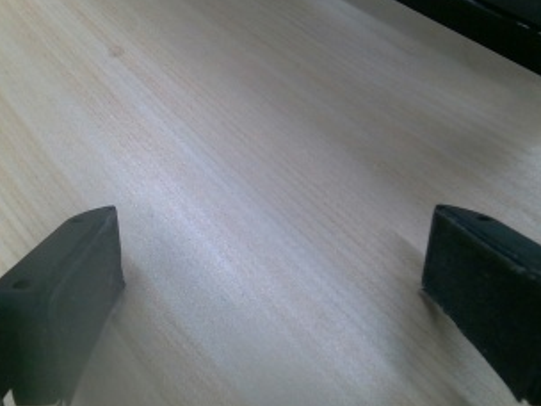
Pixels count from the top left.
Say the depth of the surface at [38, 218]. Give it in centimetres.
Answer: 11
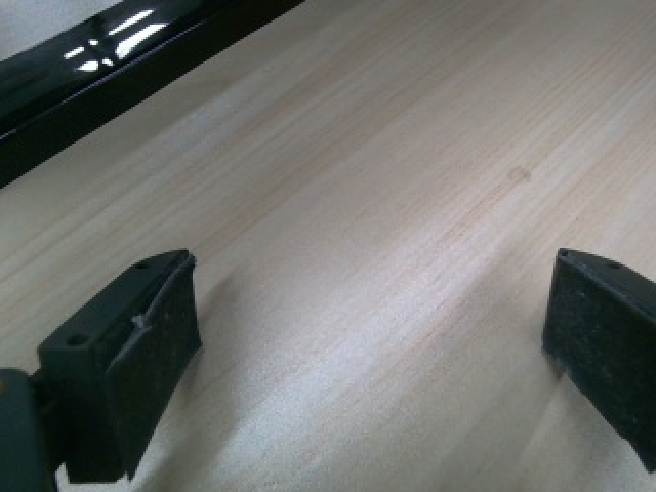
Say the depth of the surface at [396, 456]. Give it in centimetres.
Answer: 9
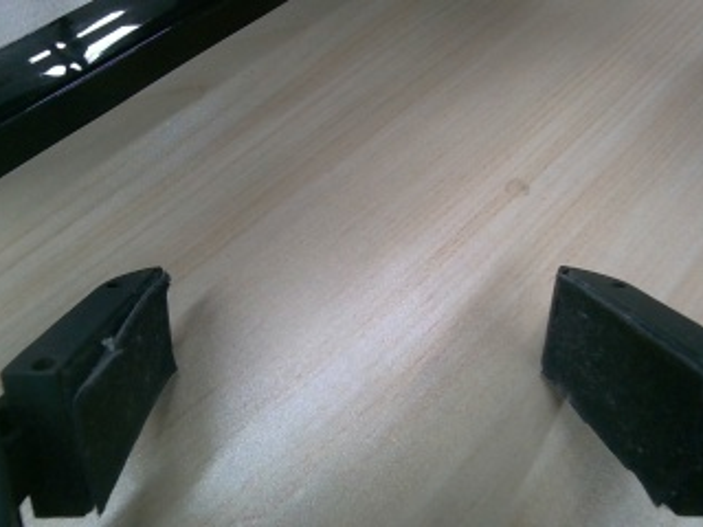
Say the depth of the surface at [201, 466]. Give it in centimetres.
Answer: 9
